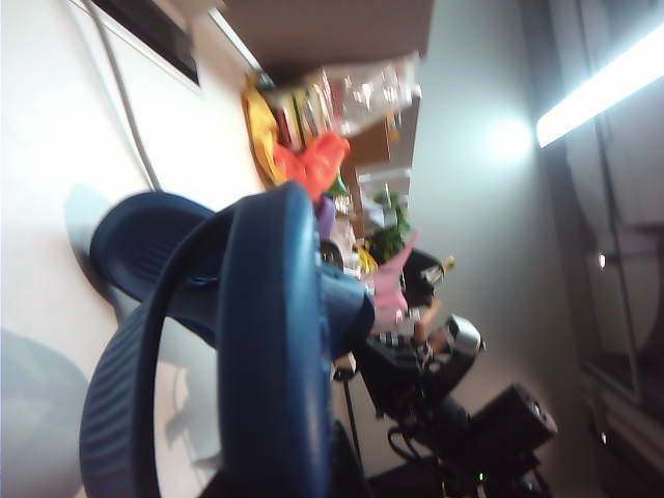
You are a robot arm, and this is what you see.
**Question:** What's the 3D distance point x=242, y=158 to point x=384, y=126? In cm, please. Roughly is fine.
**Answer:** 41 centimetres.

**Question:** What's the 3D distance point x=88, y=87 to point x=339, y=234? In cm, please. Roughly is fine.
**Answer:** 79 centimetres.

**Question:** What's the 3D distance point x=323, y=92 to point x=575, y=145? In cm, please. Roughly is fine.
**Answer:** 365 centimetres.

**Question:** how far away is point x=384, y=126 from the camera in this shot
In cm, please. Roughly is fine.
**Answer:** 105 centimetres.

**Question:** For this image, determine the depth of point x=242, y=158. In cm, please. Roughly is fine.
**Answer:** 76 centimetres.

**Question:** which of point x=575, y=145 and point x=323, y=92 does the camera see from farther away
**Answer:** Point x=575, y=145.

